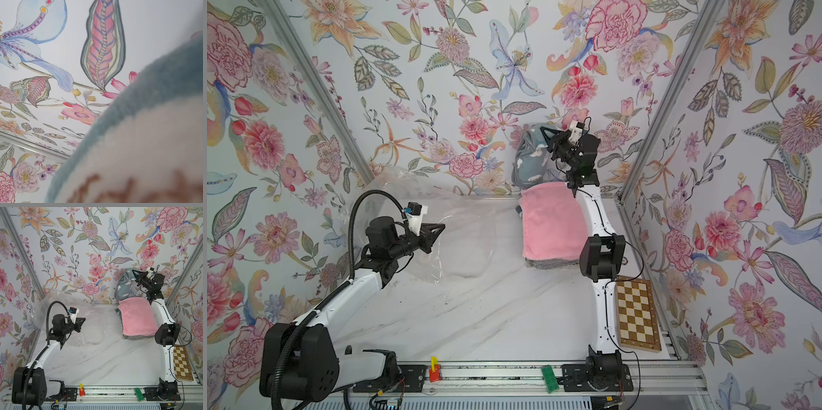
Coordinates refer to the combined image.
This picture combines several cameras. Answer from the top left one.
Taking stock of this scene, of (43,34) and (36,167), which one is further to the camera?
(36,167)

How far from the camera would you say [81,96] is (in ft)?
1.02

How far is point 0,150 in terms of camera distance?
0.77 meters

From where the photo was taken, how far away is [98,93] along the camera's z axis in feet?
0.95

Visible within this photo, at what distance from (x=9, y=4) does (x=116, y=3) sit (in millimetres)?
109

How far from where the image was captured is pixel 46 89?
320 mm

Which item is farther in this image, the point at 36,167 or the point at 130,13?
the point at 36,167

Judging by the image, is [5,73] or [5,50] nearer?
[5,50]

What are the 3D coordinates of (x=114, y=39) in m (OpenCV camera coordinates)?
(0.012, -0.060, 0.191)

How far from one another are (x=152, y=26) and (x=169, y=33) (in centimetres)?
1.7

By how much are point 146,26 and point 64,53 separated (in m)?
0.10

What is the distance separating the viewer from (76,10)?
16.8cm

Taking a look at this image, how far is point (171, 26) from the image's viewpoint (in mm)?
170

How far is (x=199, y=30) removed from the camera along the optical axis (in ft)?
0.56

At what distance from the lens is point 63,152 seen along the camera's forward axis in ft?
2.58

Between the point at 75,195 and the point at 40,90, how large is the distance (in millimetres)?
284

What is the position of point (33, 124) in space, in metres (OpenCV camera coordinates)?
(-0.226, 0.071, 0.548)
